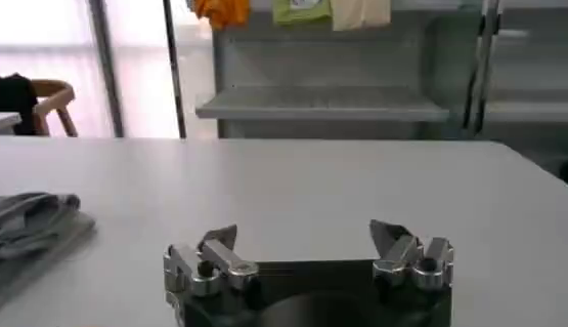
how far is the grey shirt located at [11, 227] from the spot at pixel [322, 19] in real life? About 98 cm.
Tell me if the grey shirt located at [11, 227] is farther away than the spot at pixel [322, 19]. No.
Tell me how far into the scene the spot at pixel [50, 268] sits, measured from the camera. About 33 cm.
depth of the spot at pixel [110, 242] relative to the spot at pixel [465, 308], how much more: About 10 cm.
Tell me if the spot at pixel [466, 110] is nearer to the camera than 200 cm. Yes.
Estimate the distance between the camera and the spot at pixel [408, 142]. About 66 cm.
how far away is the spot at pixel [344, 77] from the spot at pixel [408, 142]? About 92 cm.
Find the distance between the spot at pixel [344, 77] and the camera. About 151 cm.
